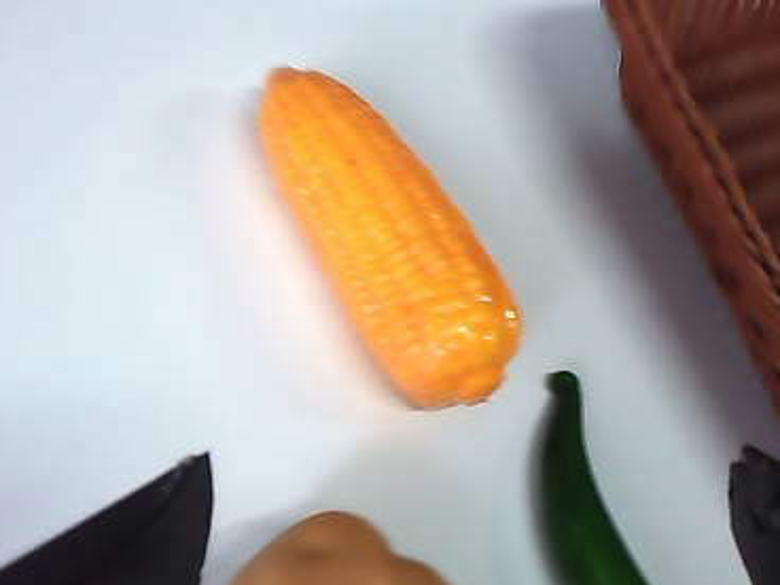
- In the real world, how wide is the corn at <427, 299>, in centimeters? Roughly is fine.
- 5 centimeters
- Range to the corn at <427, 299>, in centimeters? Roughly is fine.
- 30 centimeters
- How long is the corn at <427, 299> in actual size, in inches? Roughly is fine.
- 5 inches
